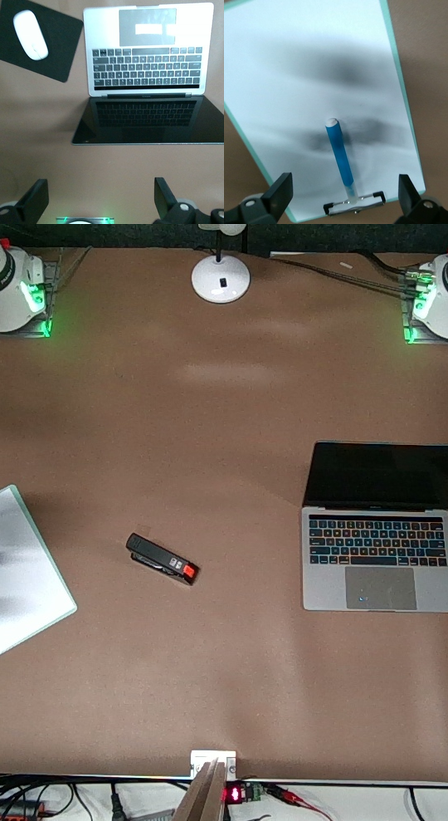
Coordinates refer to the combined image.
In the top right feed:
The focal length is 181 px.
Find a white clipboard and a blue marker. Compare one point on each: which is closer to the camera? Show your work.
White clipboard: at (302, 70), depth ≈ 20.9 cm
Blue marker: at (340, 158), depth ≈ 23.4 cm
Comparison: 20.9 < 23.4
Closer: white clipboard
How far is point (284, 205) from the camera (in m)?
0.134
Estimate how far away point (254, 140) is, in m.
0.239
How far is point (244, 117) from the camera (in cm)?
22.8
